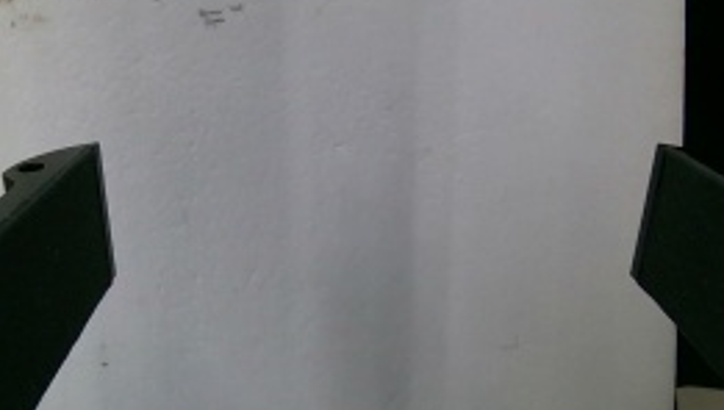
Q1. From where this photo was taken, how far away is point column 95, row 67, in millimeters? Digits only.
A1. 213

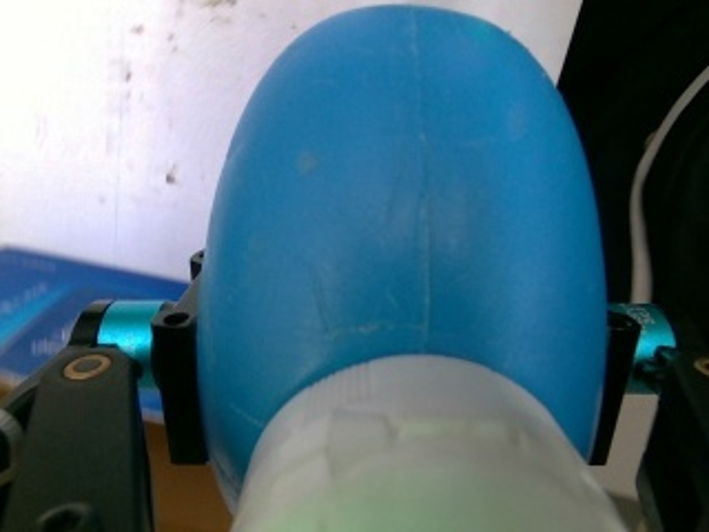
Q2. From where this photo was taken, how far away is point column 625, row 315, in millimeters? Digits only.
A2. 88

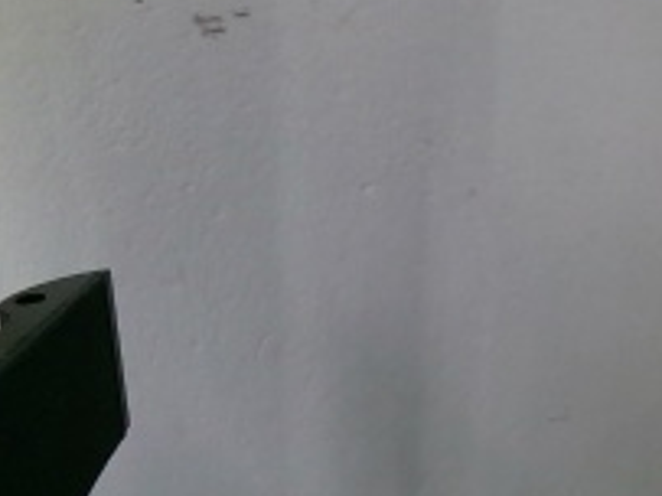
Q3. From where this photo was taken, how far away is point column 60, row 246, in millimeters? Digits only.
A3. 228

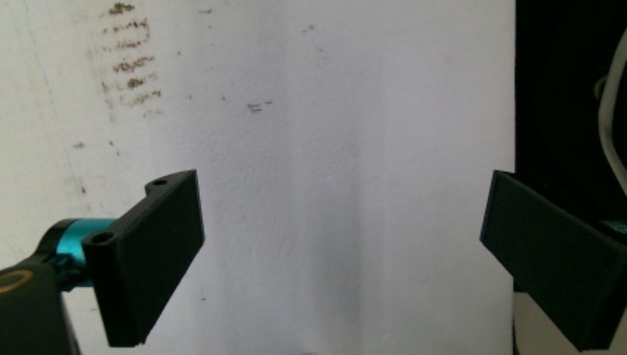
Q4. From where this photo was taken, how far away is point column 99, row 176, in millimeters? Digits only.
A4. 223

